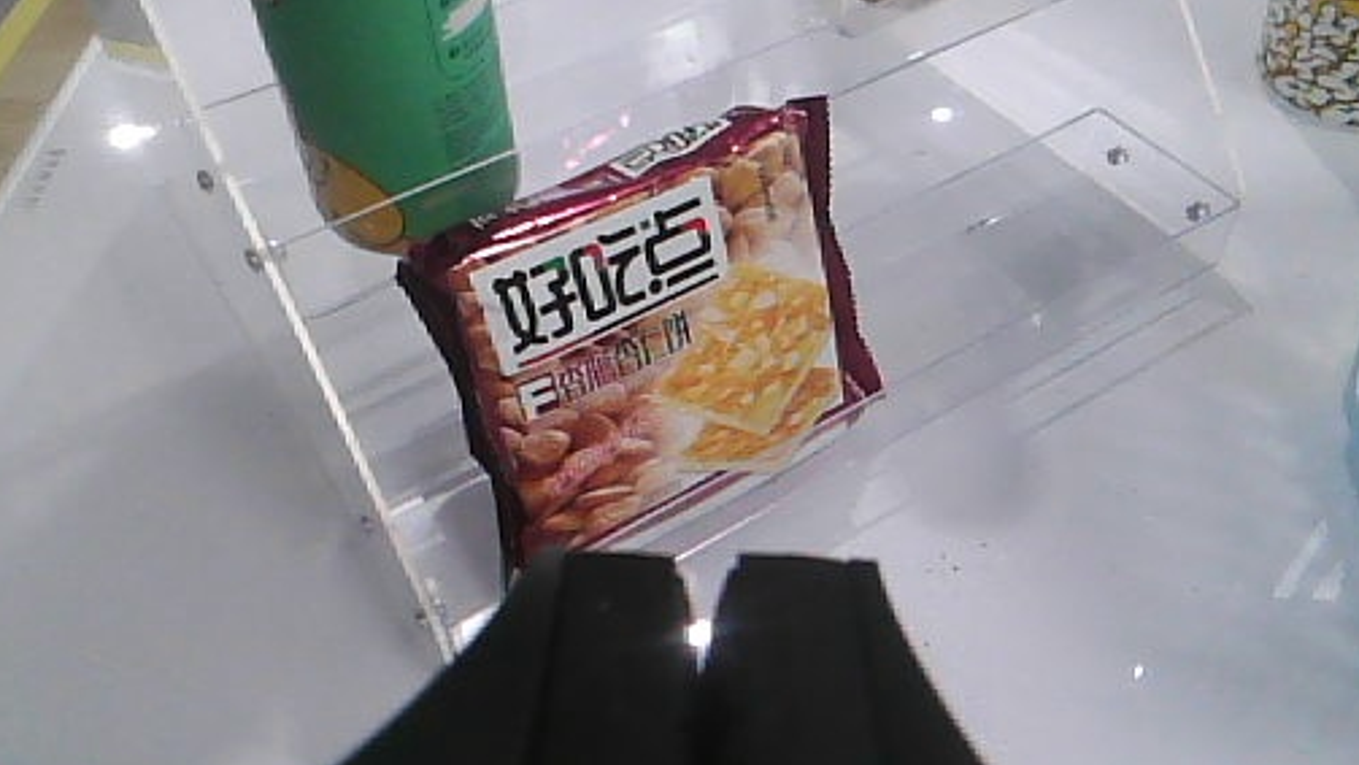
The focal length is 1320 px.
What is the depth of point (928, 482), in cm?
47.2
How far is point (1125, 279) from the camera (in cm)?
54.0
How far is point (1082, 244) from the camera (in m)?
0.554
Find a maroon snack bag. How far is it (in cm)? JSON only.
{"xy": [647, 333], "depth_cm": 40.6}
